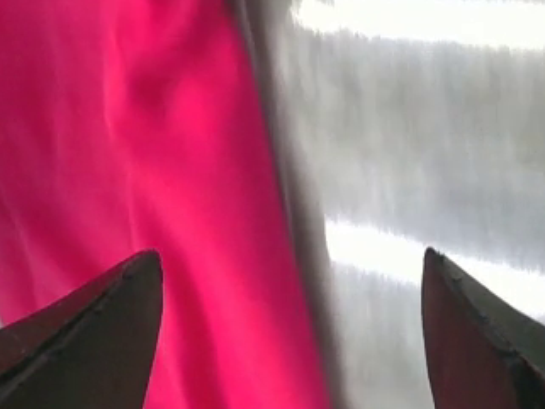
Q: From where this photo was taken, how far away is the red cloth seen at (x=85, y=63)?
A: The camera is 24.9cm from the red cloth.
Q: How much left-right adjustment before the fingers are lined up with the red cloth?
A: From here, 8.0cm left.
